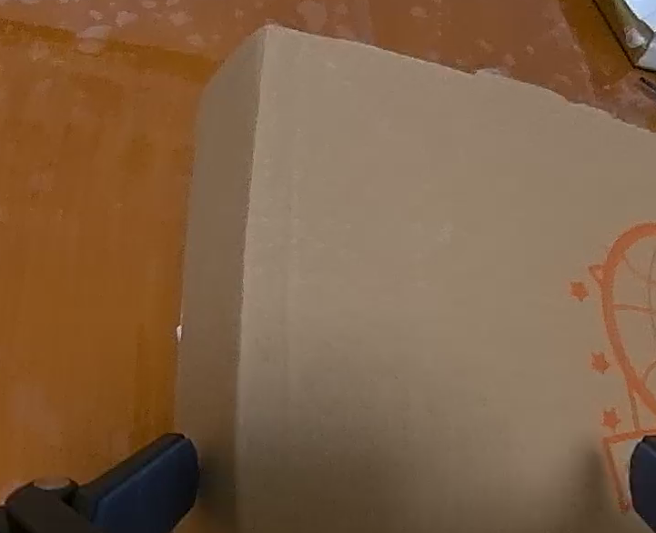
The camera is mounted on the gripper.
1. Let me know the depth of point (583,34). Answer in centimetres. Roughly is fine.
51
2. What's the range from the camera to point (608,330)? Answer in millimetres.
176
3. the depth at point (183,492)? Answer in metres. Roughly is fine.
0.13
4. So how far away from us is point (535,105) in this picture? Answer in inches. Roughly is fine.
8
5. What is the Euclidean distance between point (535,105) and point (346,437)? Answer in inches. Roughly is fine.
5
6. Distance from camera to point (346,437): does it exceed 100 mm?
yes
